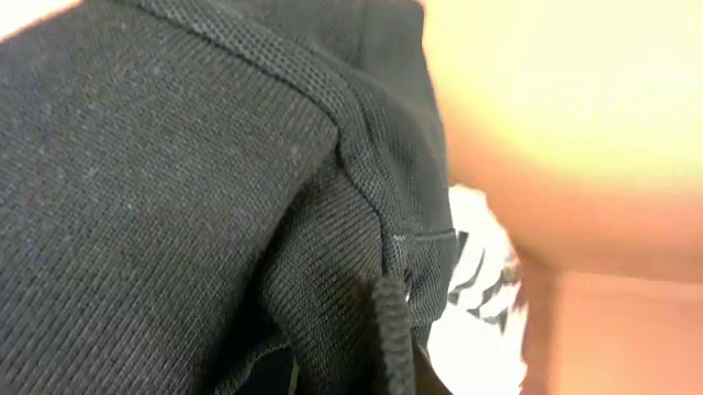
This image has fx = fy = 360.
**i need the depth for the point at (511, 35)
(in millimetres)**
255 mm

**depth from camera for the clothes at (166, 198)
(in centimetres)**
7.5 cm

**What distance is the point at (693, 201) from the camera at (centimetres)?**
34.8 cm

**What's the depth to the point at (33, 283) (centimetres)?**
6.3 cm

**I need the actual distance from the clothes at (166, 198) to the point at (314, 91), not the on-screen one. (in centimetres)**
4.1 cm

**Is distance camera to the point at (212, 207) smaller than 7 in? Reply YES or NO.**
YES

